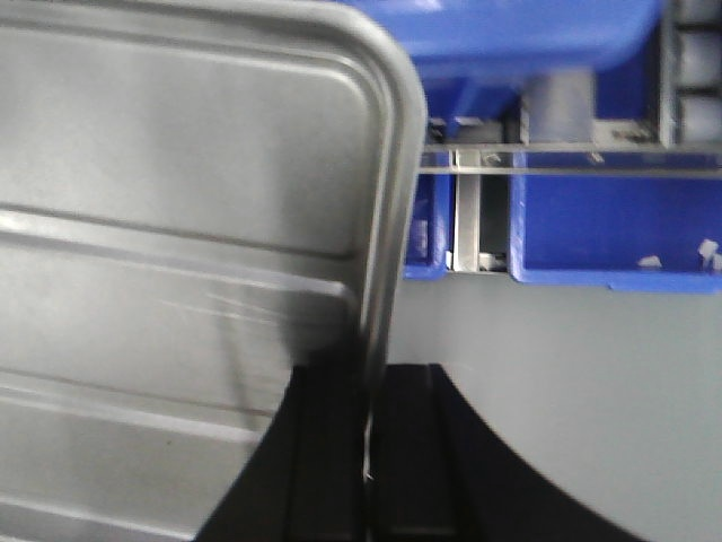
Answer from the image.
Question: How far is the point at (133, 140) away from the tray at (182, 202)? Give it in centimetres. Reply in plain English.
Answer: About 1.5 cm, straight-line.

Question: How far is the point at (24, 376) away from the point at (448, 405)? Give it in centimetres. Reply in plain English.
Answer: About 10.2 cm, straight-line.

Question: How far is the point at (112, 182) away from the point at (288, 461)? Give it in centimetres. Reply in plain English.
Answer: About 6.8 cm, straight-line.

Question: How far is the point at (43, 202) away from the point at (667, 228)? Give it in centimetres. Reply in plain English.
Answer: About 87.7 cm, straight-line.

